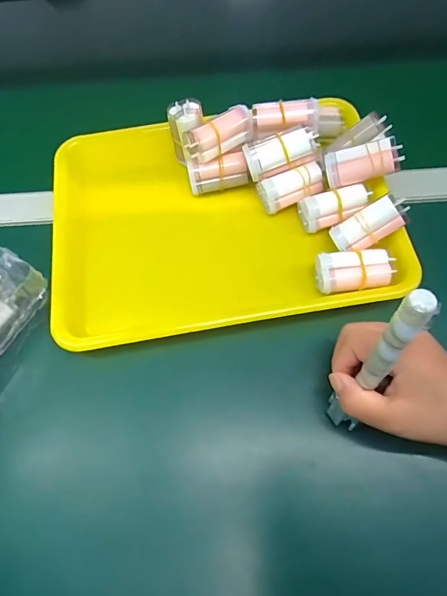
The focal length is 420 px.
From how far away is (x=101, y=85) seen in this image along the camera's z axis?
1604 millimetres

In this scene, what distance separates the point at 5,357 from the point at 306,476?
0.325m

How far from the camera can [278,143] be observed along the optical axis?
39.6cm

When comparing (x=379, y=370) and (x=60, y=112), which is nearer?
(x=379, y=370)

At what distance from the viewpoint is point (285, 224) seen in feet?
1.438

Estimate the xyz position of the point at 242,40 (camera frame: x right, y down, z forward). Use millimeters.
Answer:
(60, -804, 1303)

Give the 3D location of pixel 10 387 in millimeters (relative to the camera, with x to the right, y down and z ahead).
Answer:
(-198, 83, 389)

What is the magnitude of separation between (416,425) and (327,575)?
0.762 feet

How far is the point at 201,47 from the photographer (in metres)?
1.439

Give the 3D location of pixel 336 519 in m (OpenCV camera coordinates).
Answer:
(0.116, 0.227, 0.430)

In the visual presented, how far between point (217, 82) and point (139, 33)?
1.134ft

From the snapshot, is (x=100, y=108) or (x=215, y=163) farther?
(x=100, y=108)

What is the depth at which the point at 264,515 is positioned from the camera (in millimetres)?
457

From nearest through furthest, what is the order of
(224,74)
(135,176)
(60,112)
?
1. (135,176)
2. (224,74)
3. (60,112)

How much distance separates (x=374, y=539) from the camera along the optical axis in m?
0.409

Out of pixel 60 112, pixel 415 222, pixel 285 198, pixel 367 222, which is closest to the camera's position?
pixel 367 222

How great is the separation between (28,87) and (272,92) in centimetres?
90.9

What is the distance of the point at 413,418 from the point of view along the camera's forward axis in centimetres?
29.0

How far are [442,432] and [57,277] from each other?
351 millimetres

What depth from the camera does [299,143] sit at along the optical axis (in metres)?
0.400

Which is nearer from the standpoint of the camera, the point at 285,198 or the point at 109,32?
the point at 285,198

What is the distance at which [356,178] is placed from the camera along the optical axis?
0.401 metres

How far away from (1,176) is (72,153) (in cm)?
139.9
